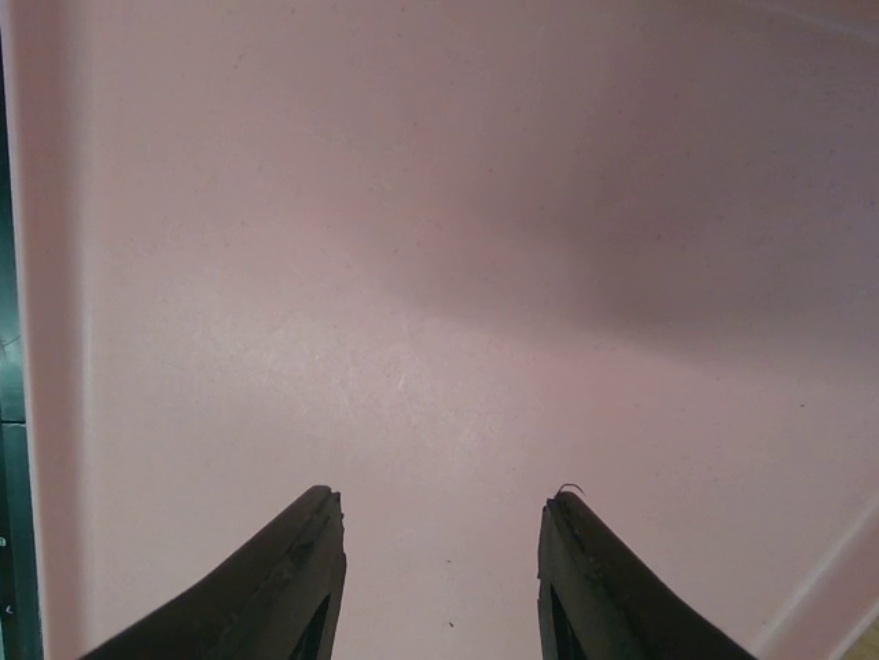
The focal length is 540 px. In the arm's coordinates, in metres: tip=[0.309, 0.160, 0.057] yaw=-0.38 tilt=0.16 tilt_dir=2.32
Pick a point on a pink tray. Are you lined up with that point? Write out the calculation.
Pink tray: at (414, 208)
Where the gripper would land: (473, 399)
Gap right in the picture ~ -0.014 m
Gap up in the picture ~ 0.047 m
Picture right, in the arm's axes = (cos(yaw), sin(yaw)) = (cos(-0.38), sin(-0.38)) = (0.929, -0.371)
Picture up, in the arm's axes = (-sin(yaw), cos(yaw)) = (0.371, 0.929)
Move = gap right * picture right + gap up * picture up = -0.014 * (0.929, -0.371) + 0.047 * (0.371, 0.929) = (0.004, 0.049) m
Goal = tip + move = (0.309, 0.160) + (0.004, 0.049) = (0.313, 0.209) m
Distance to move = sqrt(0.004**2 + 0.049**2) = 0.049 m
Lined up (within 0.02 m)? 0.049 >= 0.02, so no
